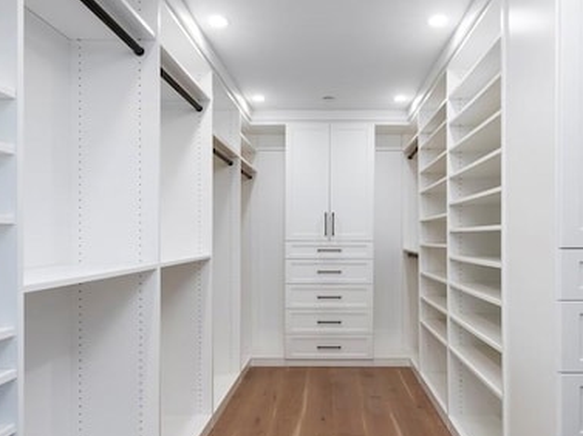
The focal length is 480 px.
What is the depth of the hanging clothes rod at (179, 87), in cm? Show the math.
Edge pixels: (159, 70), (202, 111)
Real size ≈ 30.3 cm
Size in pixels = √((202 − 159)² + (111 − 70)²) = 59 px
Distance = focal length × real size ÷ size in pixels = 480 × 30.3 ÷ 59 = 246.5 cm
